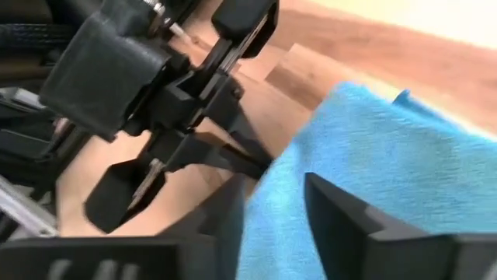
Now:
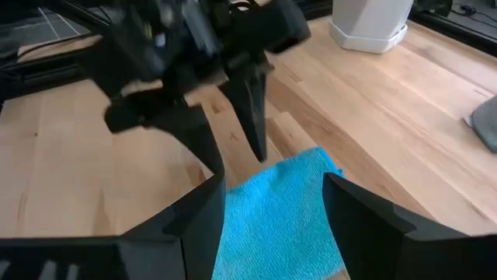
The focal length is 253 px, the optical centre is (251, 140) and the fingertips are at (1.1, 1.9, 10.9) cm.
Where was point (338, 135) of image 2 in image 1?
[384, 36]
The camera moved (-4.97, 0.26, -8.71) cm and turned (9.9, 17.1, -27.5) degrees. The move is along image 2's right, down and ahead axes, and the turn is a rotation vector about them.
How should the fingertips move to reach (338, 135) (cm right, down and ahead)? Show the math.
Match in image 1: (384, 36)
Lens distortion: small
With the camera's turn undone = (384, 36) rotated by (-9.9, -17.1, 27.5) degrees = (316, 137)
Parallax in x = 316 − 338 = -22 px
Pixels from centre = 316 − 251 = 65 px
Depth = (focal length × move right − pixels from centre × move ahead) / parallax = (253 × (-4.97) − 65 × (-8.71)) / (-22) = (-1257.41 − (-566.15)) / (-22) = -691.26 / (-22) = 31.4 cm
Right of the camera ≈ 11.0 cm
Down from the camera ≈ -0.6 cm
From the fingertips = (right, down, depth) − fingertips = (11.0, -0.6, 31.4) − (1.1, 1.9, 10.9) = (9.9, -2.5, 20.5) cm
If I closed now, would that point be between the fingertips? no
